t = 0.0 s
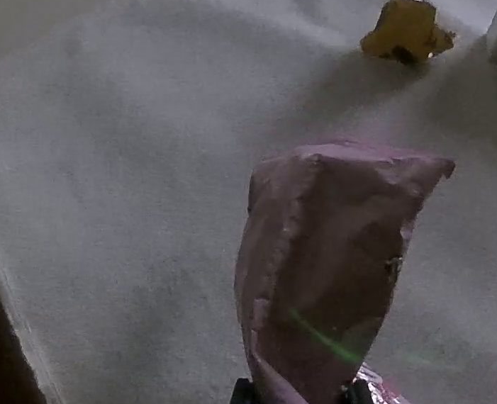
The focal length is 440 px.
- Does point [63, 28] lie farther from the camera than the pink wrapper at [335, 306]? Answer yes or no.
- Yes.
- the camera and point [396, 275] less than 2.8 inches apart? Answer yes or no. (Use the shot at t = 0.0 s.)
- No.
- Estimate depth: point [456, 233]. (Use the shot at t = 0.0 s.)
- Around 6.9 inches.
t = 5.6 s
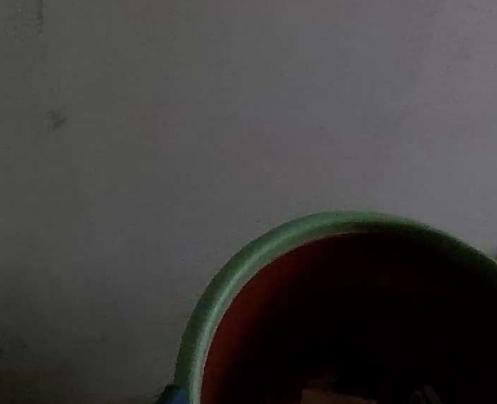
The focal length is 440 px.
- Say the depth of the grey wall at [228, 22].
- Around 10.0 inches.
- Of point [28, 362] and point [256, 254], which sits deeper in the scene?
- Point [28, 362].
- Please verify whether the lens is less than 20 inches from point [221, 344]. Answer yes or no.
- Yes.
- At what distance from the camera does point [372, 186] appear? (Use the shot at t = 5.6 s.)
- Around 16.8 inches.
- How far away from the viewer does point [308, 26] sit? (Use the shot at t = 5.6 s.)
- Around 10.9 inches.
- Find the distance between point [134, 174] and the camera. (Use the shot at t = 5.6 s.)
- Around 11.8 inches.
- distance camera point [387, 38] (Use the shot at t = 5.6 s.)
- Around 12.1 inches.
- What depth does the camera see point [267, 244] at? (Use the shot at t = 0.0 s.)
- Around 4.5 inches.
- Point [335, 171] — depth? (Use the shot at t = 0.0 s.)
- Around 4.4 inches.
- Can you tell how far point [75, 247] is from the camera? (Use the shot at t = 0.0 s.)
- Around 6.8 inches.
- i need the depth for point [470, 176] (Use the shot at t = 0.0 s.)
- Around 7.6 inches.
